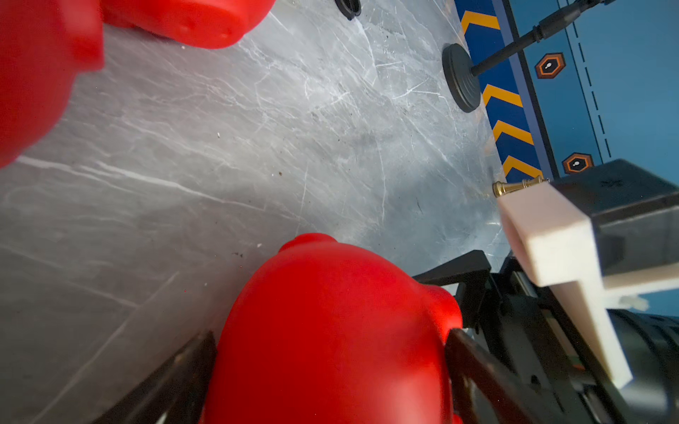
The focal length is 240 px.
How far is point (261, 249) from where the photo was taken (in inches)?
6.14

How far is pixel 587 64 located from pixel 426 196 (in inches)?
18.22

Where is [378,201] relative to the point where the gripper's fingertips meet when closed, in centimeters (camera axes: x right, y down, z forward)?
(4.6, -5.7, 14.3)

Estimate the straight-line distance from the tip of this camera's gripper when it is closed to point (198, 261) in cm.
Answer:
8.6

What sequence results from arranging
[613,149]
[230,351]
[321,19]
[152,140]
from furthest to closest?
1. [613,149]
2. [321,19]
3. [152,140]
4. [230,351]

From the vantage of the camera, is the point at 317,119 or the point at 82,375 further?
the point at 317,119

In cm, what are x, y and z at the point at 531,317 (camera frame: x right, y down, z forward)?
(11.3, 5.8, 13.4)

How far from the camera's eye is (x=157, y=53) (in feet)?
0.445

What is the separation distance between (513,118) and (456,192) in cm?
34.3

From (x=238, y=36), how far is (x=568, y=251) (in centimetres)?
16.6

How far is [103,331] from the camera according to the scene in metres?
0.105

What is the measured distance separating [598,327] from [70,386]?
220 millimetres

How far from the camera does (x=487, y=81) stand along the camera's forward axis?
0.560m

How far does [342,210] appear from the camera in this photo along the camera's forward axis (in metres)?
0.205

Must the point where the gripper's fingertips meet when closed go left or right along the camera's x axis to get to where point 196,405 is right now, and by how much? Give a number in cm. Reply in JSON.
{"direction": "left", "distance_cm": 4.6}

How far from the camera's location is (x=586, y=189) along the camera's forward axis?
9.1 centimetres

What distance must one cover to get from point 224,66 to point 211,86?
0.059ft

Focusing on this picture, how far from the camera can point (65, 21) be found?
6.6cm

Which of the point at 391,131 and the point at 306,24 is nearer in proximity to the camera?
the point at 306,24

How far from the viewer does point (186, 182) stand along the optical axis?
13.5 cm

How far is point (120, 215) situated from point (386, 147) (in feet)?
0.753

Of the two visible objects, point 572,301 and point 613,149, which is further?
point 613,149

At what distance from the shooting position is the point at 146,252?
11.9 centimetres

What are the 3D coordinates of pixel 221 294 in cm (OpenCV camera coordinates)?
(-6.4, 4.6, 13.7)

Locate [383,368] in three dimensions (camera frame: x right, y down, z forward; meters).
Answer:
(0.016, 0.048, 0.075)

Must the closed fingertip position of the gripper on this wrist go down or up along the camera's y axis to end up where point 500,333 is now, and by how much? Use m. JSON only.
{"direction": "down", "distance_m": 0.023}

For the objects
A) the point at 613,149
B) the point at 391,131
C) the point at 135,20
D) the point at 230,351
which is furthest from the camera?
the point at 613,149
